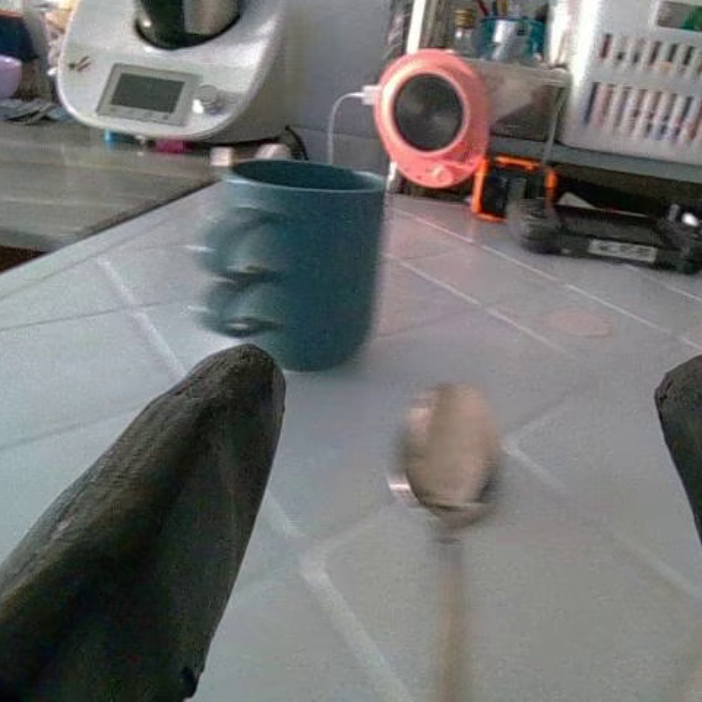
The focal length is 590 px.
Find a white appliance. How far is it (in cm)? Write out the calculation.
Position in the image: (177, 66)
Edge pixels: (59, 71), (285, 71)
Apparent size = 285 − 59 = 226 px
Real size ≈ 30.0 cm
Depth = focal length × real size / apparent size = 590 × 30.0 / 226 = 78.3 cm
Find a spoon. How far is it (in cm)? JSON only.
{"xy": [448, 454], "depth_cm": 22.2}
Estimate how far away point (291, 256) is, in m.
0.256
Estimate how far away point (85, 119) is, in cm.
77.9
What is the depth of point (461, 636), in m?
0.164
